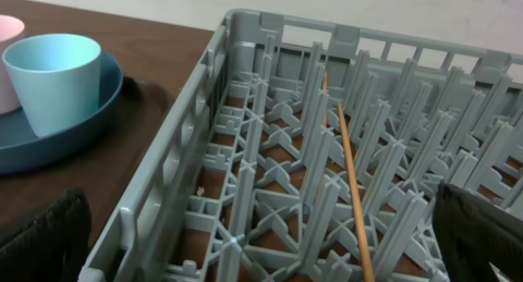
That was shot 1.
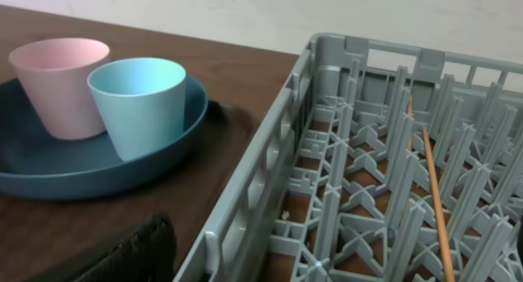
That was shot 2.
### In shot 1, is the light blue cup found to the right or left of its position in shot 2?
left

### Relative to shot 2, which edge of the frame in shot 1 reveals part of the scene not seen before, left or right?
right

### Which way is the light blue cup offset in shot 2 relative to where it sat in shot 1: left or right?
right

